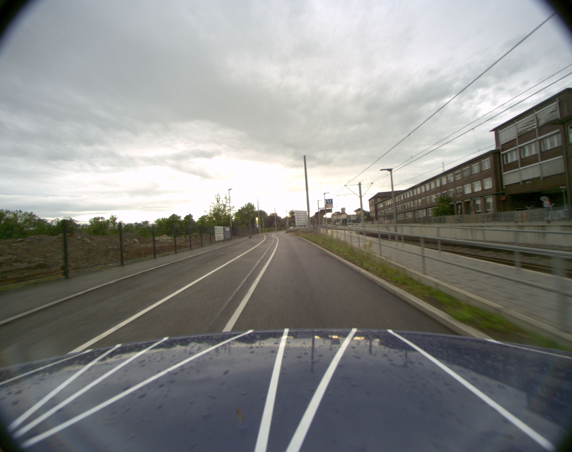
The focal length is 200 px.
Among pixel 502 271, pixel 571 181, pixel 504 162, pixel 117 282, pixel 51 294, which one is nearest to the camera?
pixel 51 294

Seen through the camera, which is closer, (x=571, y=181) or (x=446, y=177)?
(x=571, y=181)

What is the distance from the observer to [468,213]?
150 feet

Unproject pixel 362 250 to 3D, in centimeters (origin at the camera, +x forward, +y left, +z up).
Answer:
(927, -350, -102)

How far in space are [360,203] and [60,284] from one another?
27.9 m

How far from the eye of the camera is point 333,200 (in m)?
20.5

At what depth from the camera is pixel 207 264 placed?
9532 millimetres

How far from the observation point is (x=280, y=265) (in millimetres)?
8810

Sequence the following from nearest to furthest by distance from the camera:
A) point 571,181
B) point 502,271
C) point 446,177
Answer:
point 502,271, point 571,181, point 446,177

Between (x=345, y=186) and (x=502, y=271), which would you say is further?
(x=345, y=186)

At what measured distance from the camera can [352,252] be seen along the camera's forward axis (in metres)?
9.84

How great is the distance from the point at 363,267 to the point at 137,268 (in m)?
10.00

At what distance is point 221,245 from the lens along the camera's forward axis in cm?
2154

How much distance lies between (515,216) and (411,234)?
21.6 metres

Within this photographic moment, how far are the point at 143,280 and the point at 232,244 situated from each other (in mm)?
14452

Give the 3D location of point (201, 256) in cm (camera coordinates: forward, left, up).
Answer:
(1282, 547, -182)

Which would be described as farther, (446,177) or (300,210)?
(446,177)

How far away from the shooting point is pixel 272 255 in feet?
38.9

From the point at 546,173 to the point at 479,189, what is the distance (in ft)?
38.1

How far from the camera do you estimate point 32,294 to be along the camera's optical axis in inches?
227

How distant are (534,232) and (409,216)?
71.1 m

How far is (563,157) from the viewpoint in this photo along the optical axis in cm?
2774

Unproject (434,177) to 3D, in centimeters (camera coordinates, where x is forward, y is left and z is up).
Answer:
(5665, -4167, 1413)
